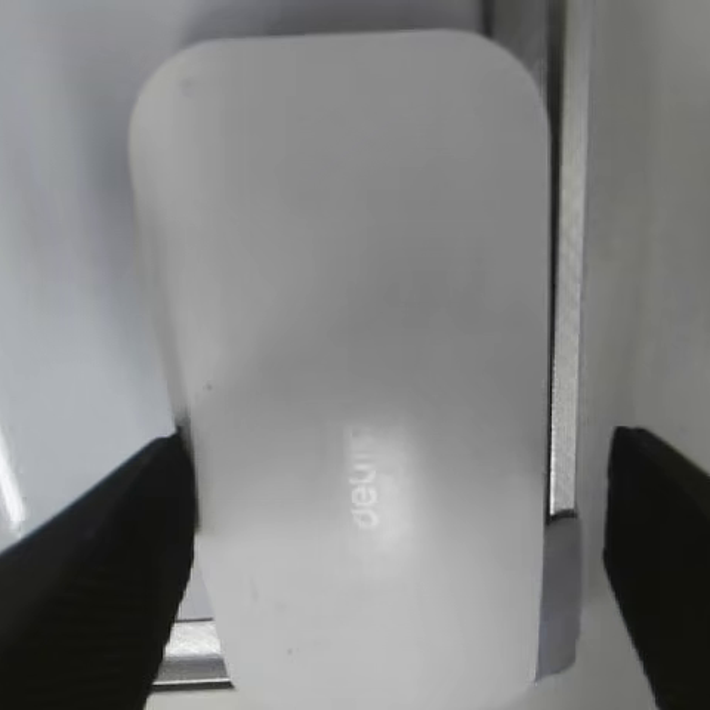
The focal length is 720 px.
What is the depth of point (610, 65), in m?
0.136
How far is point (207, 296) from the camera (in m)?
0.109
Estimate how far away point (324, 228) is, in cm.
10.5
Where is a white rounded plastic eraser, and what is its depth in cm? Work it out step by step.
Pixel: (357, 370)
Endpoints: (172, 370), (546, 370)
Span in pixels = 546 - 172 = 374 px
True span: about 5.8 cm
Depth = focal length * true span / span in pixels = 720 * 5.8 / 374 = 11.2 cm
